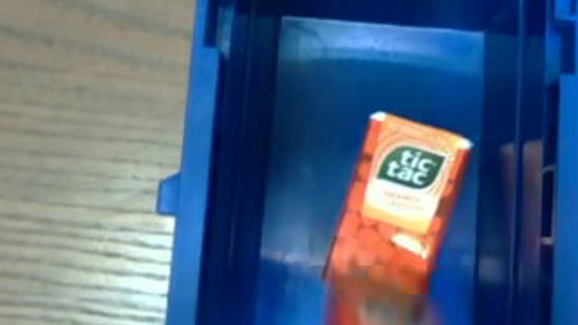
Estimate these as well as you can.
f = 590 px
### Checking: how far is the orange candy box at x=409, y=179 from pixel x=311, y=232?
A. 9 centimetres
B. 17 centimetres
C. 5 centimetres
C

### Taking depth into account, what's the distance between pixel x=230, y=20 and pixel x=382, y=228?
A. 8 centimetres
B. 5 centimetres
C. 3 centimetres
A

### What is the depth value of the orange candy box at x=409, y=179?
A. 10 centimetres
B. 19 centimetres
B

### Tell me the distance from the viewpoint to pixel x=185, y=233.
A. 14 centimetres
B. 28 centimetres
A

